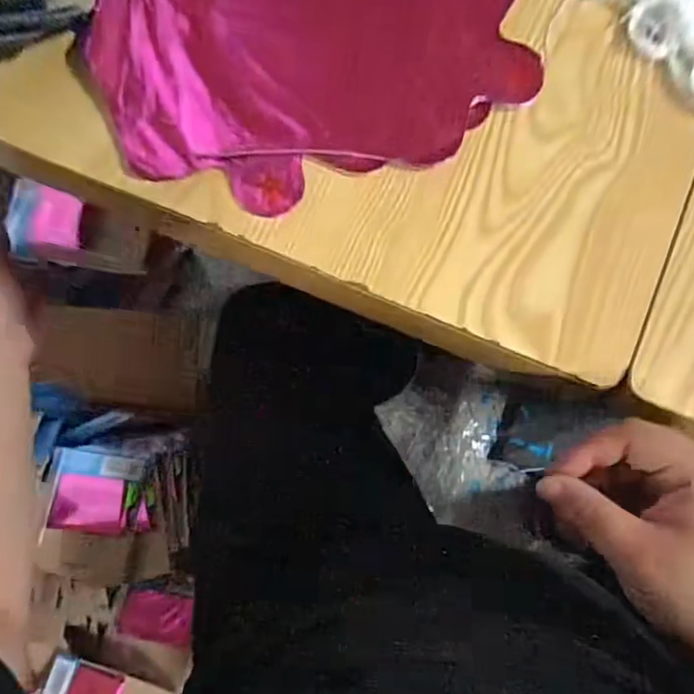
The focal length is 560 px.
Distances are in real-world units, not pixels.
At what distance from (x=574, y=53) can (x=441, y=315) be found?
0.660 feet

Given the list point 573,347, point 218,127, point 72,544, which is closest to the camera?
point 573,347

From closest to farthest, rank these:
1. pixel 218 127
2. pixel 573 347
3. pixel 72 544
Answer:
1. pixel 573 347
2. pixel 218 127
3. pixel 72 544

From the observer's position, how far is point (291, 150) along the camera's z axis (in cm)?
37.1

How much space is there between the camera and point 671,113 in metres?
0.386

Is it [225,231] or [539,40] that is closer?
[225,231]

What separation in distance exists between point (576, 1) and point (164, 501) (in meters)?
0.616

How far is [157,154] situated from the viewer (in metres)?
0.367

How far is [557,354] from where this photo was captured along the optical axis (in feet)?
1.094

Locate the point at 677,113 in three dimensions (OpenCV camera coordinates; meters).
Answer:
(0.212, -0.144, 0.386)

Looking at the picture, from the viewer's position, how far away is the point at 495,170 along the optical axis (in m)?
0.372

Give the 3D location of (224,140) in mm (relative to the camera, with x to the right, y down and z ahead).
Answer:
(-74, -122, 372)

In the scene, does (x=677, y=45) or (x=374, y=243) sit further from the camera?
(x=677, y=45)

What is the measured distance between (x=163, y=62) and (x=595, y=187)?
0.281m

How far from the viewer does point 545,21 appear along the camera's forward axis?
40.6cm

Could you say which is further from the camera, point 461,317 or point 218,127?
point 218,127

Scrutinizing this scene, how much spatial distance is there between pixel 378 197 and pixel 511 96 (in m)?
0.111

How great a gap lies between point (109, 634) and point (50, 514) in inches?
6.83

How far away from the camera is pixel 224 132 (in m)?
0.373

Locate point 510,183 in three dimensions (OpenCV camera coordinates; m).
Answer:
(0.102, -0.098, 0.370)

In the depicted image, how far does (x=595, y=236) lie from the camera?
0.360 metres

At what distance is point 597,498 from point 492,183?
0.664ft

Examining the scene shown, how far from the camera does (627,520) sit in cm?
27.3
